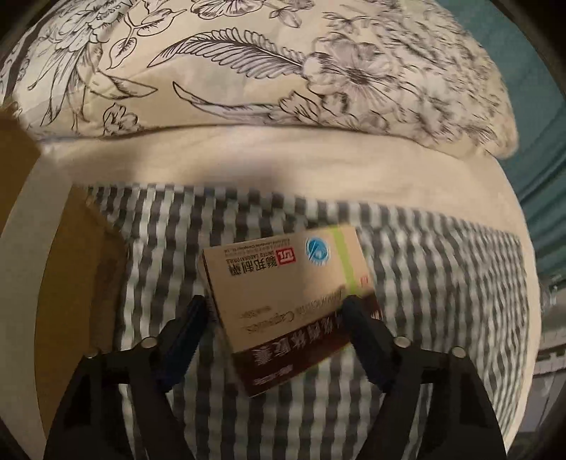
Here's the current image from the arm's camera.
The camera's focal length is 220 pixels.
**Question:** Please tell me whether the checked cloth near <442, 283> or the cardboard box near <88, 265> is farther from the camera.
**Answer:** The checked cloth.

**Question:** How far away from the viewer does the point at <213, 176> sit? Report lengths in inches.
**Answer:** 7.0 in.

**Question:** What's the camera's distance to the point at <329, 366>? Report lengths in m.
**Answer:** 0.133 m.

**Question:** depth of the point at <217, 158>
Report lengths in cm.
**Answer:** 18.7 cm.

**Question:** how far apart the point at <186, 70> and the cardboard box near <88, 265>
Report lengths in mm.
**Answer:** 166 mm.

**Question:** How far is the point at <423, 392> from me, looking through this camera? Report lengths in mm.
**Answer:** 123 mm.

